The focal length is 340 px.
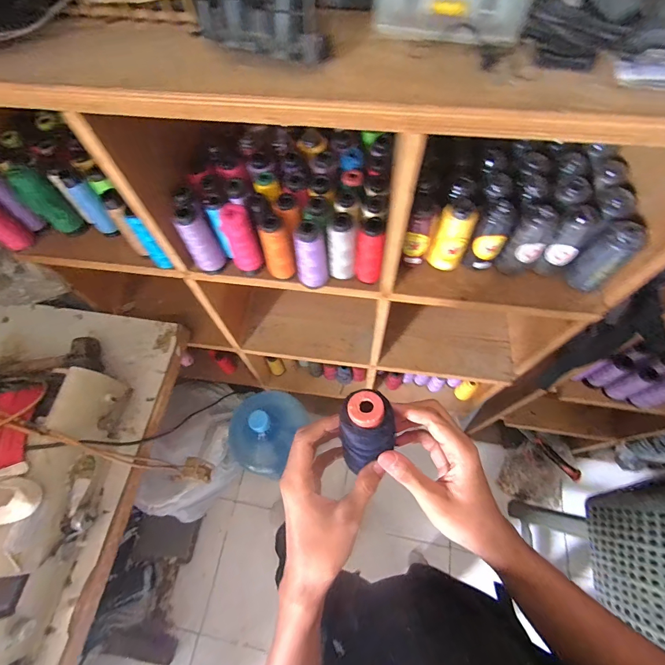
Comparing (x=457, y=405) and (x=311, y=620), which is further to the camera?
(x=457, y=405)

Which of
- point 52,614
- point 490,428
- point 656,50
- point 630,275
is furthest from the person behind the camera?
point 490,428

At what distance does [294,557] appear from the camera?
0.283 metres

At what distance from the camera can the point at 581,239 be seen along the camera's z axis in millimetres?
463

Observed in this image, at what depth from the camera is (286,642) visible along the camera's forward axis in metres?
0.272

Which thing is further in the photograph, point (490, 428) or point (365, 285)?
point (490, 428)

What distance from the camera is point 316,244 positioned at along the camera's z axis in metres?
0.477

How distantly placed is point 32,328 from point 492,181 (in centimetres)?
104.1

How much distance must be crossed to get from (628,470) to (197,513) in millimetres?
1557

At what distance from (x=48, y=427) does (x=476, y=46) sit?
0.802m

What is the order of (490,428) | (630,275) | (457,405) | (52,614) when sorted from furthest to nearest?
(490,428)
(457,405)
(52,614)
(630,275)

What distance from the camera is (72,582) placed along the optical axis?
617mm

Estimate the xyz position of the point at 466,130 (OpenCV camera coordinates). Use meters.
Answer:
(0.114, -0.172, 0.293)

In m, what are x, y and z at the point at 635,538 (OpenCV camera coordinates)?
(0.595, 0.404, 0.675)

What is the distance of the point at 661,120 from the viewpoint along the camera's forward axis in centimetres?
27.2

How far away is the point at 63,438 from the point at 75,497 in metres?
0.114

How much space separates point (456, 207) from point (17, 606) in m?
0.901

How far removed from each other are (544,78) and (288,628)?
0.502m

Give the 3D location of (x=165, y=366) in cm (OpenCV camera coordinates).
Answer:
(-38.3, 7.9, 78.4)

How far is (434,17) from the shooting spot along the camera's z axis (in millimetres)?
302

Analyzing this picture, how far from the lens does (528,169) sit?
19.62 inches

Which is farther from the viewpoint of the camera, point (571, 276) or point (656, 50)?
point (571, 276)

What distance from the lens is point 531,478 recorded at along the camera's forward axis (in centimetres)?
123.3
